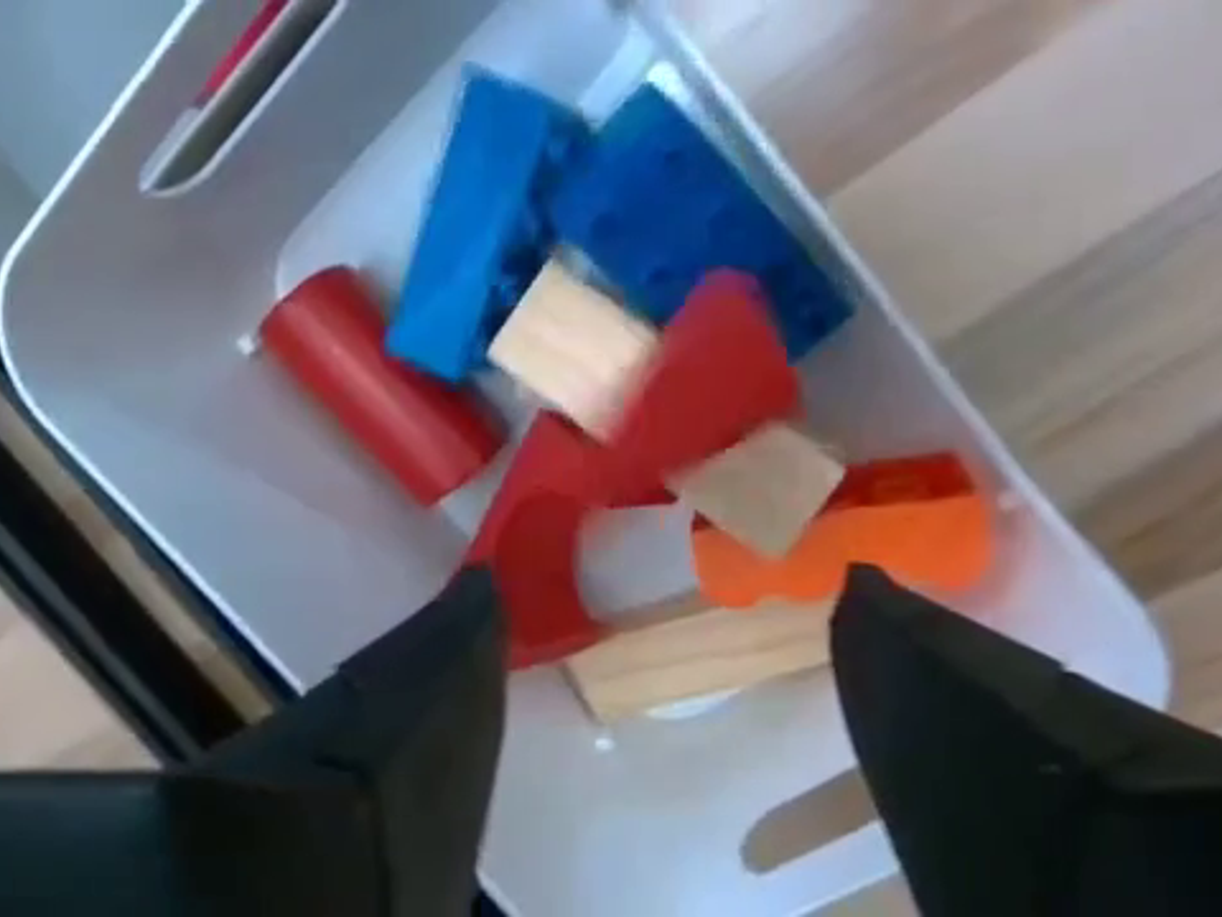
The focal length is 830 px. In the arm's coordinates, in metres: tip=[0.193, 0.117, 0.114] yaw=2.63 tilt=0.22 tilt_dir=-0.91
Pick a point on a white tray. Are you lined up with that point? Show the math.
White tray: at (151, 357)
Going straight down, the gripper lands at: (706, 475)
Offset right in the picture ≈ -0.118 m
Offset up in the picture ≈ 0.023 m
Picture right, in the arm's axes = (cos(yaw), sin(yaw)) = (cos(2.63), sin(2.63)) = (-0.872, 0.490)
Picture up, in the arm's axes = (-sin(yaw), cos(yaw)) = (-0.490, -0.872)
Move = offset right * picture right + offset up * picture up = -0.118 * (-0.872, 0.490) + 0.023 * (-0.490, -0.872) = (0.092, -0.078) m
Goal = tip + move = (0.193, 0.117) + (0.092, -0.078) = (0.285, 0.039) m
Length of the move = sqrt(0.092^2 + (-0.078)^2) = 0.121 m
Lined up (within 0.02 m)? 0.121 >= 0.02, so no
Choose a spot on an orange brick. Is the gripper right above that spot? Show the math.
Orange brick: at (887, 520)
Going straight down, the gripper lands at: (706, 475)
Offset right in the picture ≈ 0.038 m
Offset up in the picture ≈ -0.011 m
Picture right, in the arm's axes = (cos(yaw), sin(yaw)) = (cos(2.63), sin(2.63)) = (-0.872, 0.490)
Picture up, in the arm's axes = (-sin(yaw), cos(yaw)) = (-0.490, -0.872)
Move = offset right * picture right + offset up * picture up = 0.038 * (-0.872, 0.490) + (-0.011) * (-0.490, -0.872) = (-0.028, 0.028) m
Goal = tip + move = (0.193, 0.117) + (-0.028, 0.028) = (0.165, 0.145) m
Length of the move = sqrt((-0.028)^2 + 0.028^2) = 0.040 m
Lined up (within 0.02 m)? 0.040 >= 0.02, so no
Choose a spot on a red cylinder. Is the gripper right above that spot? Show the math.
Red cylinder: at (375, 383)
Going straight down, the gripper lands at: (706, 475)
Offset right in the picture ≈ -0.081 m
Offset up in the picture ≈ 0.014 m
Picture right, in the arm's axes = (cos(yaw), sin(yaw)) = (cos(2.63), sin(2.63)) = (-0.872, 0.490)
Picture up, in the arm's axes = (-sin(yaw), cos(yaw)) = (-0.490, -0.872)
Move = offset right * picture right + offset up * picture up = -0.081 * (-0.872, 0.490) + 0.014 * (-0.490, -0.872) = (0.064, -0.052) m
Goal = tip + move = (0.193, 0.117) + (0.064, -0.052) = (0.257, 0.065) m
Length of the move = sqrt(0.064^2 + (-0.052)^2) = 0.082 m
Lined up (within 0.02 m)? 0.082 >= 0.02, so no
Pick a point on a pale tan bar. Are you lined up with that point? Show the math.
Pale tan bar: at (698, 655)
Going straight down, the gripper lands at: (706, 475)
Offset right in the picture ≈ -0.002 m
Offset up in the picture ≈ -0.057 m
Picture right, in the arm's axes = (cos(yaw), sin(yaw)) = (cos(2.63), sin(2.63)) = (-0.872, 0.490)
Picture up, in the arm's axes = (-sin(yaw), cos(yaw)) = (-0.490, -0.872)
Move = offset right * picture right + offset up * picture up = -0.002 * (-0.872, 0.490) + (-0.057) * (-0.490, -0.872) = (0.030, 0.049) m
Goal = tip + move = (0.193, 0.117) + (0.030, 0.049) = (0.223, 0.166) m
Length of the move = sqrt(0.030^2 + 0.049^2) = 0.057 m
Lined up (within 0.02 m)? 0.057 >= 0.02, so no
